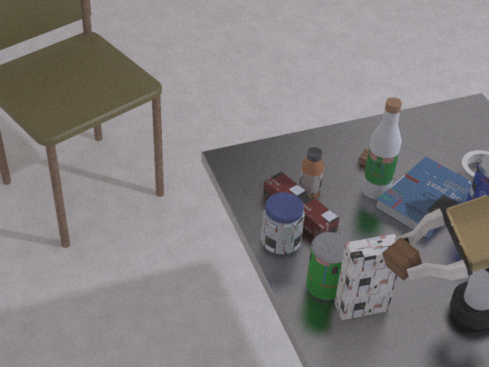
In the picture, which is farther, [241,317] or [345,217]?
[241,317]

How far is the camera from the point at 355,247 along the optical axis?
1.385 meters

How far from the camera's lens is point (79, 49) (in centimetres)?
268.3

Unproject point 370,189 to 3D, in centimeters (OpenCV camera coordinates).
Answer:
(26.1, 1.3, 169.8)

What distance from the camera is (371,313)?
4.881 ft

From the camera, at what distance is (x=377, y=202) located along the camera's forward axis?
170.2cm

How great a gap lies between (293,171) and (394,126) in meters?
0.263

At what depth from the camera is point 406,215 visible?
164.3 centimetres

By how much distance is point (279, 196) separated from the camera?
5.116 feet

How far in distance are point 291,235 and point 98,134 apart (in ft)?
5.372

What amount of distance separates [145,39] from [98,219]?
109.1 centimetres

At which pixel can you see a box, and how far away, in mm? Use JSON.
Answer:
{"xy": [364, 278], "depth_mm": 1409}

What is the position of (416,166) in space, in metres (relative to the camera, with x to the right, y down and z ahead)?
(0.365, -0.037, 1.752)

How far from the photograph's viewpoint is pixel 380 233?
5.376 feet

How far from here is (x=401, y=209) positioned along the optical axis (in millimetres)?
1655

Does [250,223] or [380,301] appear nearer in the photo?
[380,301]

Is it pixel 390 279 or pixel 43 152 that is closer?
pixel 390 279

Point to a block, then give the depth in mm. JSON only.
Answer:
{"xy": [401, 258], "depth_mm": 1107}

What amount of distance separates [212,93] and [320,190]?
1.664 meters
